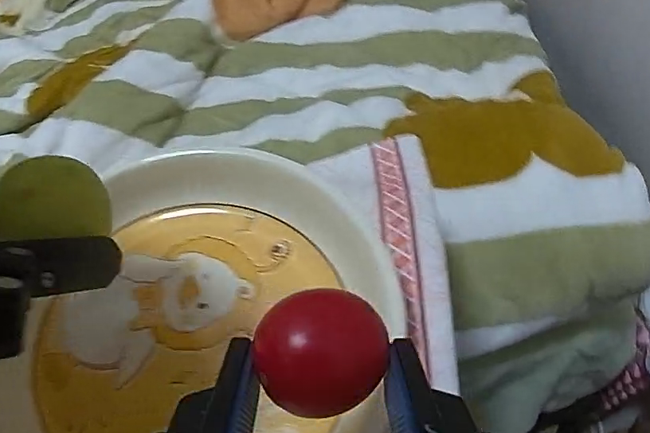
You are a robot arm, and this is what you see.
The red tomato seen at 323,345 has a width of 3 centimeters.
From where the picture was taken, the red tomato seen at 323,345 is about 10 centimeters away.
